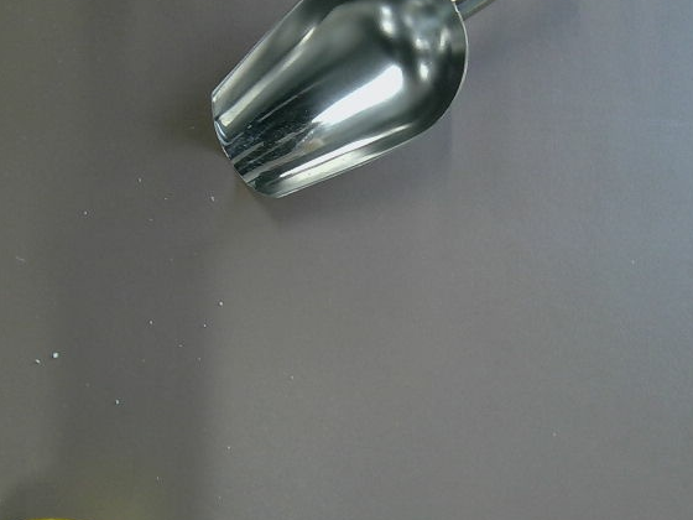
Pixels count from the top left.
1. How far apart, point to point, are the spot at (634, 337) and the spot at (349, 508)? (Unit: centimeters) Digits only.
20.4
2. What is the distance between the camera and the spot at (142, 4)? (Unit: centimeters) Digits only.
33.3
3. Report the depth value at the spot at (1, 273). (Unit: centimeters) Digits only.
33.3
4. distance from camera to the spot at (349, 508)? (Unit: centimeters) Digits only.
35.0
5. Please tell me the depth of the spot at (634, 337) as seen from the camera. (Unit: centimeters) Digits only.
35.7
